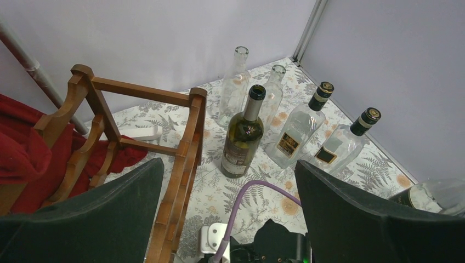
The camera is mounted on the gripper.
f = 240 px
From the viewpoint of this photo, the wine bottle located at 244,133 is 0.46 metres away.
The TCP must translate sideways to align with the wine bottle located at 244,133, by 0.02 metres right.
